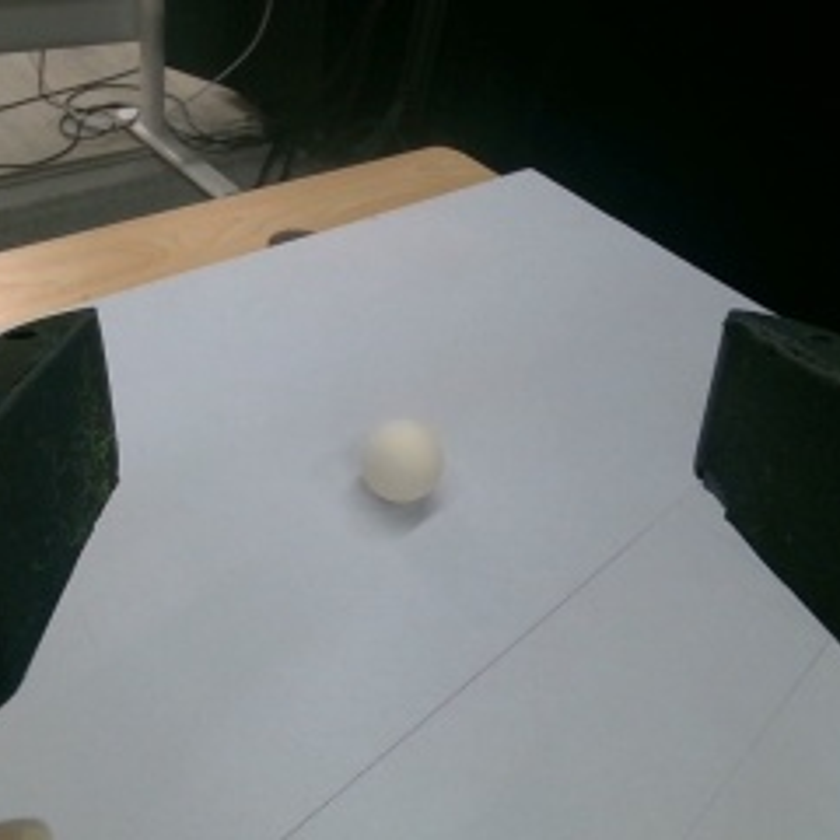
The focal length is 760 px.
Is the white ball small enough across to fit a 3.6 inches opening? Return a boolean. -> True
